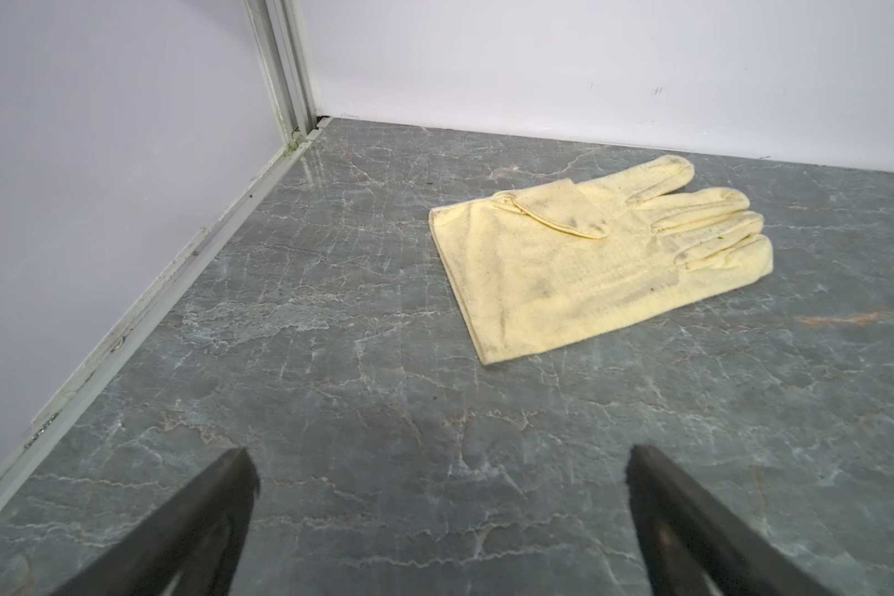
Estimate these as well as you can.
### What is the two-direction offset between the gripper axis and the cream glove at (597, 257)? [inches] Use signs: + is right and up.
(4.7, -1.3)

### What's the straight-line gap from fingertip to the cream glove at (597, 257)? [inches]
8.6

